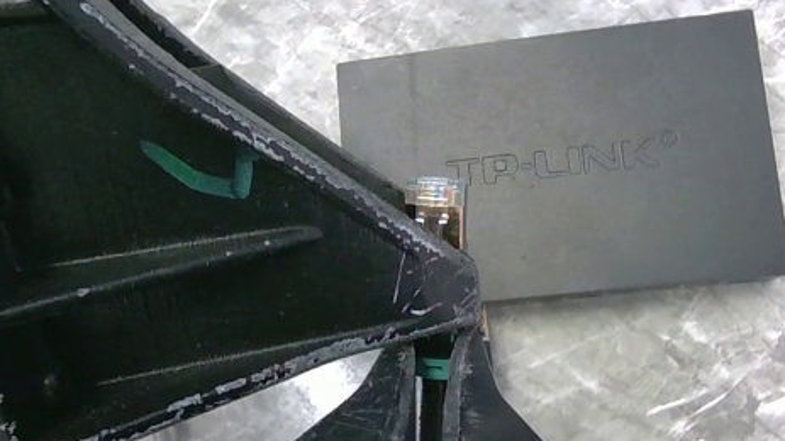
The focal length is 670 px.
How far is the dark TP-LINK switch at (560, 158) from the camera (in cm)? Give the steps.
Actual span ~ 9.6 cm
Edge pixels: (545, 37), (577, 292)
Span in pixels = sqrt((577 - 545)**2 + (292 - 37)**2) = 257 px
Distance from the camera = focal length * actual span / span in pixels = 670 * 9.6 / 257 = 25.0 cm
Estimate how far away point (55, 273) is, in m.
0.10
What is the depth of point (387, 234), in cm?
11.7
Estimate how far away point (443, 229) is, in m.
0.14
